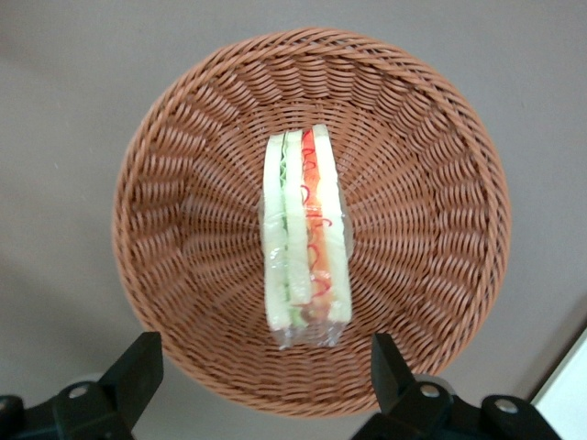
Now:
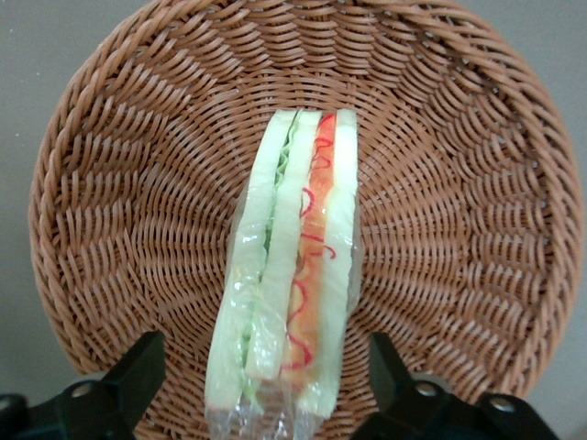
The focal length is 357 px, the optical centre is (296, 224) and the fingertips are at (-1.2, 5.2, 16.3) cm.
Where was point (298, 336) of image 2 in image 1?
[318, 277]
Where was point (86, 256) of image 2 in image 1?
[156, 272]
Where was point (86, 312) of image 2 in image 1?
[165, 312]
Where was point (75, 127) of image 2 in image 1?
[135, 181]
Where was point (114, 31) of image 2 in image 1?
[150, 110]
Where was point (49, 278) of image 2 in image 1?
[136, 292]
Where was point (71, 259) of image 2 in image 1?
[148, 277]
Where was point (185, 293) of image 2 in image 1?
[232, 286]
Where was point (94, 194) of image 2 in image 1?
[153, 226]
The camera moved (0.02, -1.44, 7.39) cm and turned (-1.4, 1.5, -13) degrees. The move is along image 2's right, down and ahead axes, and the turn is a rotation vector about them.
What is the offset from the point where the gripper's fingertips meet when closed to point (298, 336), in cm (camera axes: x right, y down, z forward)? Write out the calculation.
Same point in image 1: (318, 277)
Lens distortion: small
With the camera's turn undone = (318, 277) rotated by (1.4, -1.5, 13) degrees = (297, 271)
Parallax in y = 271 - 336 = -65 px
Pixels from centre = 271 - 224 = 47 px
Depth = (focal length × move down - pixels from centre × move ahead) / parallax = (357 × (-1.44) - 47 × 7.39) / (-65) = (-514.08 - 347.33) / (-65) = -861.41 / (-65) = 13.3 cm
Right of the camera = (x - centre x) × depth / focal length = (298 - 296) × 13.3 / 357 = 0.1 cm
Down from the camera = (y - centre y) × depth / focal length = (336 - 224) × 13.3 / 357 = 4.2 cm
Offset = (right, down, depth) - fingertips = (0.1, 4.2, 13.3) - (-1.2, 5.2, 16.3) = (1.3, -1.0, -3.0) cm
Would the fingertips close on that exact spot? maybe
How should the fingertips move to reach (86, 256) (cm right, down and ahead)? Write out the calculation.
Same point in image 1: (156, 272)
Lens distortion: small
With the camera's turn undone = (156, 272) rotated by (1.4, -1.5, 13) degrees = (139, 230)
Parallax in x = 139 - 86 = 53 px
Pixels from centre = 139 - 296 = -157 px
Depth = (focal length × move right - pixels from centre × move ahead) / parallax = (357 × 0.02 - (-157) × 7.39) / 53 = (7.14 - (-1160.23)) / 53 = 1167.37 / 53 = 22.0 cm
Right of the camera = (x - centre x) × depth / focal length = (86 - 296) × 22.0 / 357 = -12.9 cm
Down from the camera = (y - centre y) × depth / focal length = (256 - 224) × 22.0 / 357 = 2.0 cm
Offset = (right, down, depth) - fingertips = (-12.9, 2.0, 22.0) - (-1.2, 5.2, 16.3) = (-11.7, -3.2, 5.7) cm
Would the fingertips close on that exact spot? no
